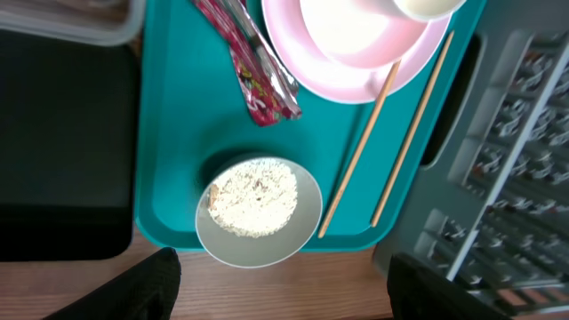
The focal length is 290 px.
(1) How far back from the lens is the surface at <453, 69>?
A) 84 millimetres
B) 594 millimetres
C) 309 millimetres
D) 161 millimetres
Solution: C
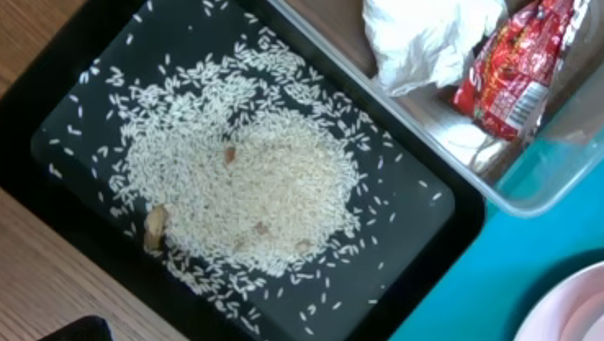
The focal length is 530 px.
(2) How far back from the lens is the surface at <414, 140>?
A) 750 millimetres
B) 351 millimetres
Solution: B
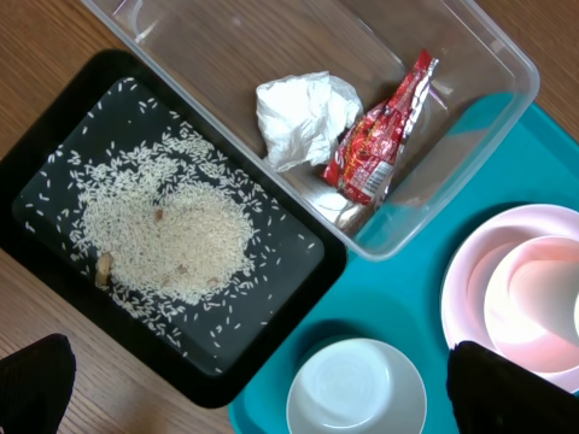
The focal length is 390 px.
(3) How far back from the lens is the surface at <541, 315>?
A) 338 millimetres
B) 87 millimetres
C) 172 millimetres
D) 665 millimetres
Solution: A
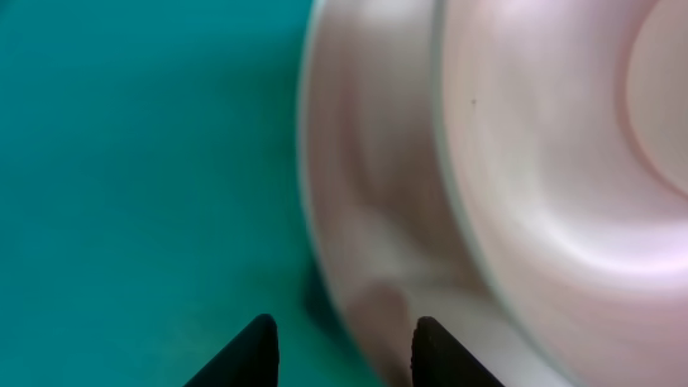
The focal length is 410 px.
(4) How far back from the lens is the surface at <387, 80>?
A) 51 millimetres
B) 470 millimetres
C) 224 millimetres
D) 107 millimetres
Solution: D
